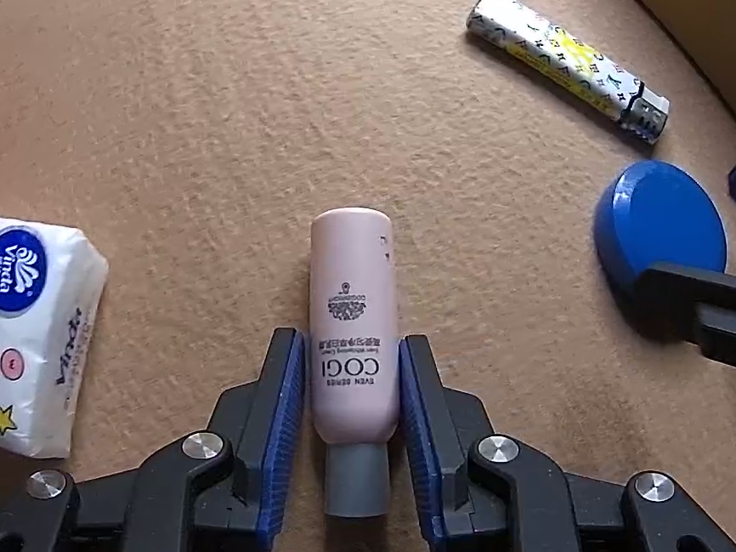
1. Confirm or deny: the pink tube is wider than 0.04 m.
no
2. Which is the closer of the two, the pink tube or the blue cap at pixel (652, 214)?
the pink tube
